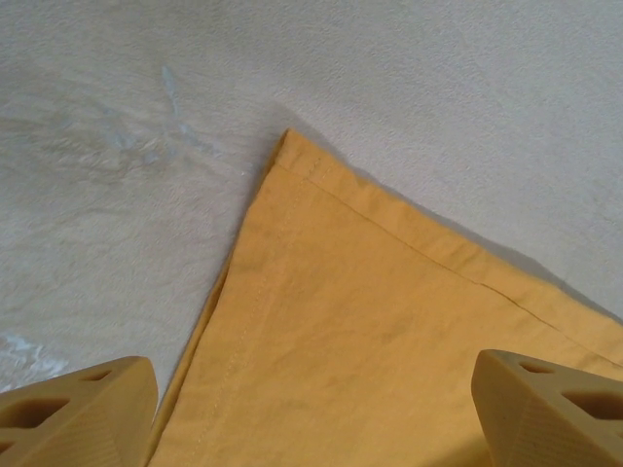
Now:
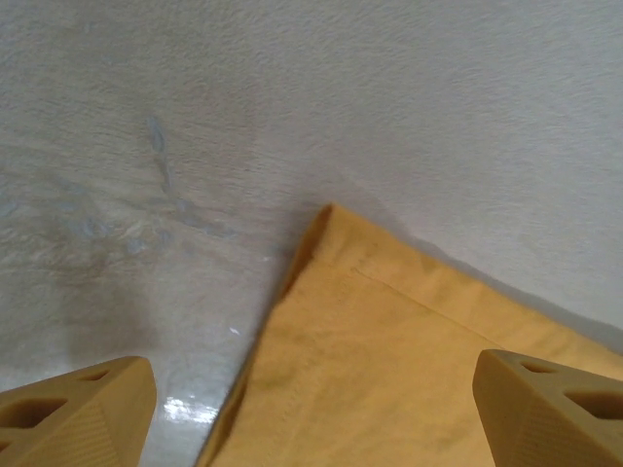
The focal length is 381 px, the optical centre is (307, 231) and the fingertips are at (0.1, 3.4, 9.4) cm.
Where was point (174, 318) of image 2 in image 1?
[176, 214]
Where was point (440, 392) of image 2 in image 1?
[380, 291]
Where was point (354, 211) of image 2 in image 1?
[305, 137]
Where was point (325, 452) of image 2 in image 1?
[291, 335]
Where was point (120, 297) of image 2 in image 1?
[138, 194]
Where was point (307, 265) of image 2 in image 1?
[271, 169]
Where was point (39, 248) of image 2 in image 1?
[84, 153]
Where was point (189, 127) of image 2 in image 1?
[189, 75]
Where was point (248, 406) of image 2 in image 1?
[230, 283]
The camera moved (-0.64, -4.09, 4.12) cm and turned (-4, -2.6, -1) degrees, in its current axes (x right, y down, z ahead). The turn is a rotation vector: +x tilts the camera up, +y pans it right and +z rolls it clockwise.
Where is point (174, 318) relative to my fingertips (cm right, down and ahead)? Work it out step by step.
Same point in image 1: (176, 214)
Lens distortion: small
Corrected for the turn = (176, 214) rotated by (4, 2.6, 1) degrees = (195, 186)
Disparity in y = 186 − 318 = -132 px
Pixels from centre = 186 − 231 = -45 px
Depth = (focal length × move down − pixels from centre × move ahead) ÷ disparity = (381 × (-4.09) − (-45) × 4.12) ÷ (-132) = (-1558.29 − (-185.4)) ÷ (-132) = -1372.89 ÷ (-132) = 10.4 cm
Right of the camera = (x − centre x) × depth ÷ focal length = (174 − 307) × 10.4 ÷ 381 = -3.6 cm
Down from the camera = (y − centre y) × depth ÷ focal length = (318 − 231) × 10.4 ÷ 381 = 2.4 cm
From the fingertips = (right, down, depth) − fingertips = (-3.6, 2.4, 10.4) − (0.1, 3.4, 9.4) = (-3.7, -1.0, 1.0) cm
If I closed now, would that point be between the fingertips? maybe
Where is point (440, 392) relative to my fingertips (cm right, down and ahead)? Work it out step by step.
Same point in image 1: (380, 291)
Lens distortion: small
Corrected for the turn = (380, 291) rotated by (4, 2.6, 1) degrees = (397, 266)
Disparity in y = 266 − 392 = -126 px
Pixels from centre = 266 − 231 = 35 px
Depth = (focal length × move down − pixels from centre × move ahead) ÷ disparity = (381 × (-4.09) − 35 × 4.12) ÷ (-126) = (-1558.29 − 144.2) ÷ (-126) = -1702.49 ÷ (-126) = 13.5 cm
Right of the camera = (x − centre x) × depth ÷ focal length = (440 − 307) × 13.5 ÷ 381 = 4.7 cm
Down from the camera = (y − centre y) × depth ÷ focal length = (392 − 231) × 13.5 ÷ 381 = 5.7 cm
From the fingertips = (right, down, depth) − fingertips = (4.7, 5.7, 13.5) − (0.1, 3.4, 9.4) = (4.6, 2.3, 4.1) cm
If I closed now, would that point be between the fingertips? no
